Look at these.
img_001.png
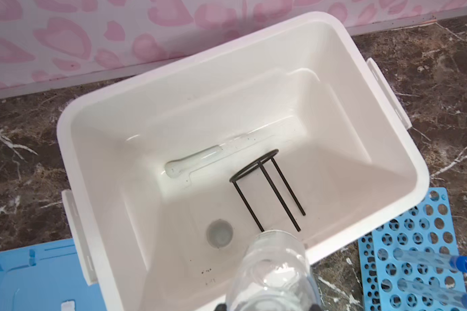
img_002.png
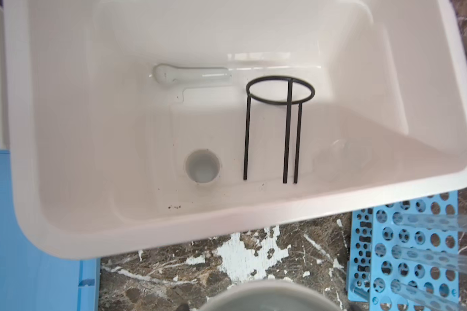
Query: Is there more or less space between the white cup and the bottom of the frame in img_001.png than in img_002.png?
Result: less
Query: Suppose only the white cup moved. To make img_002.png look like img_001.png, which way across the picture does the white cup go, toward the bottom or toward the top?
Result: toward the bottom
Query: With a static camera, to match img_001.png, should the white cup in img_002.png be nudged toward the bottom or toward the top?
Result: toward the bottom
